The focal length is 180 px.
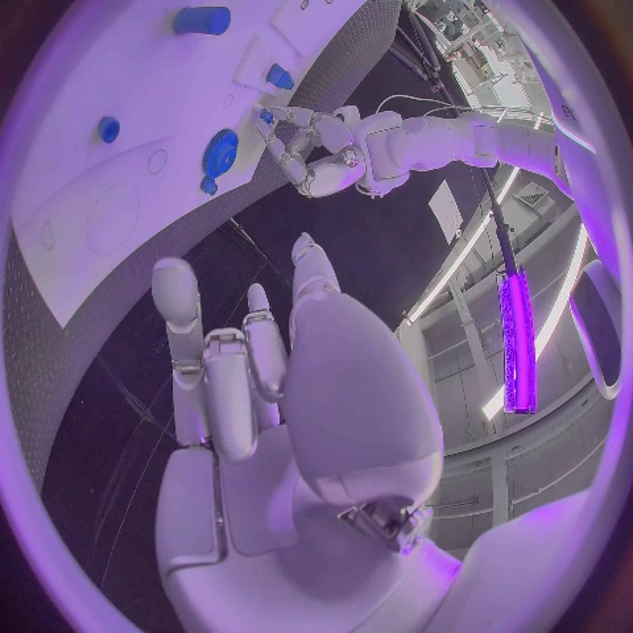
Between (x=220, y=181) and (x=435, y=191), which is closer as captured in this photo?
(x=220, y=181)

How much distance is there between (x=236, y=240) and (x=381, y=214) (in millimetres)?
793

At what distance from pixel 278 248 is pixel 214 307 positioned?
0.409 meters

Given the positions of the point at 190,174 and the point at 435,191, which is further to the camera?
the point at 435,191

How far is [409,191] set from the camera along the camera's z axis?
0.875 m

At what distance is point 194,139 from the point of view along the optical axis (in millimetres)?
138

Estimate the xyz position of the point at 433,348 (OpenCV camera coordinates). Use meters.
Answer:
(2.110, 0.450, 2.633)

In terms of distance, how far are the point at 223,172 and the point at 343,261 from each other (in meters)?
0.838

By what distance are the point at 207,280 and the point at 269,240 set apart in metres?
0.356

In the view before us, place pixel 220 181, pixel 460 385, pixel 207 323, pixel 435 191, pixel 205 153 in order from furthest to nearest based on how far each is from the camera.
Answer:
pixel 460 385 → pixel 435 191 → pixel 207 323 → pixel 220 181 → pixel 205 153

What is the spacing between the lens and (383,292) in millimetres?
1062

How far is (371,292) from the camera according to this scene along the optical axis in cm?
105.8

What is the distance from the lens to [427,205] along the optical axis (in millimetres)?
897

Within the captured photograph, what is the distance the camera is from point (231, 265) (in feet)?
2.583

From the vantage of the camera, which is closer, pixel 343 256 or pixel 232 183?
pixel 232 183

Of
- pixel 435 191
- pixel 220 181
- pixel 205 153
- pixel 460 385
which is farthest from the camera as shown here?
pixel 460 385

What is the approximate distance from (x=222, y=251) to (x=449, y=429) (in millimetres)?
2890

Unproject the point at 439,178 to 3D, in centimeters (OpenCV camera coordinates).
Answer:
(82.5, -70.3, 83.4)

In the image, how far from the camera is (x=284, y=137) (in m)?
0.338

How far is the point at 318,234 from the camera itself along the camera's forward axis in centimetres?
90.6

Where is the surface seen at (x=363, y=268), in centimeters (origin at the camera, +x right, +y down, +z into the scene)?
(30.9, -22.4, 100.6)

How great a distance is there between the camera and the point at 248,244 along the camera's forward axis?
2.755ft

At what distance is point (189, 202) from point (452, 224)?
142.0 cm
